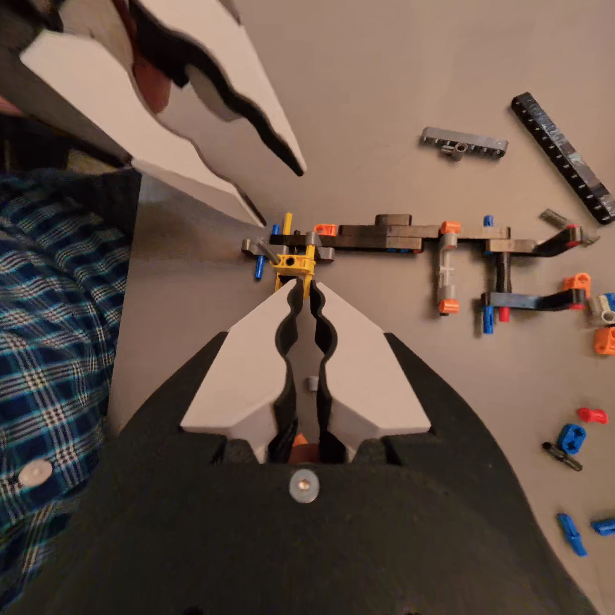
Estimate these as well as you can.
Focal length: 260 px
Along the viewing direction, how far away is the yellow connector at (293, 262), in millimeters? 145 mm or so.
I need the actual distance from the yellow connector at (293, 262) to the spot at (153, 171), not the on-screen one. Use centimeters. Looks like 7.7 cm.
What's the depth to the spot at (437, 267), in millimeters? The spot at (437, 267) sits about 167 mm away.
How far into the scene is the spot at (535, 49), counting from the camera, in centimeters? 18.6 cm from the camera.
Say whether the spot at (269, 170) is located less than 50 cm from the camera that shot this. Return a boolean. True
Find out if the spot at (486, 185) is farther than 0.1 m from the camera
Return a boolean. True
